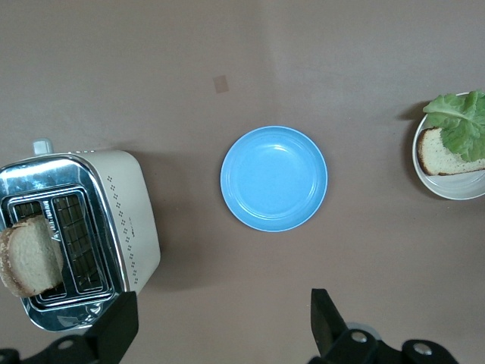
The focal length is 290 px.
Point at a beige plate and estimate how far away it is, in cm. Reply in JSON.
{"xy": [455, 186], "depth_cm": 56.0}
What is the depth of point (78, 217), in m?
0.411
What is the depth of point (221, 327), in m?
0.614
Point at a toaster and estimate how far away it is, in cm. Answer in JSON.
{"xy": [125, 205], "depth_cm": 44.3}
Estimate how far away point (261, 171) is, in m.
0.557
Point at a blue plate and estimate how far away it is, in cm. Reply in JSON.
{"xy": [275, 177], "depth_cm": 55.9}
